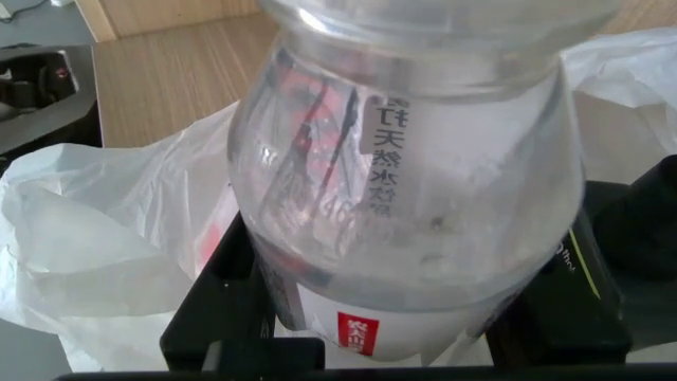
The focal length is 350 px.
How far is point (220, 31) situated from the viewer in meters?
0.333

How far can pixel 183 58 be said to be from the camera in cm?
30.4

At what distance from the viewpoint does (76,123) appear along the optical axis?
0.917 meters

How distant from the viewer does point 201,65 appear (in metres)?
0.300

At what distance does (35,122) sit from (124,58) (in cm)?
83.3

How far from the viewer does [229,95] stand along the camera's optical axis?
0.277 meters

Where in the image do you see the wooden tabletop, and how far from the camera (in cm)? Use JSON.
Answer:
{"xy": [159, 73], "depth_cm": 28.9}

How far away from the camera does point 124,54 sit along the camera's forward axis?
11.94 inches

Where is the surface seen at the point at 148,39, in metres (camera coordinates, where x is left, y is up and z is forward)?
(0.176, 0.139, 0.318)

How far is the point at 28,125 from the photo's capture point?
873 mm

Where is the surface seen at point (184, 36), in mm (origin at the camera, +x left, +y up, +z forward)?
(146, 145, 325)

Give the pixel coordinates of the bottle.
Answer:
(412, 181)

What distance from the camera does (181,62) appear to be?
0.985ft
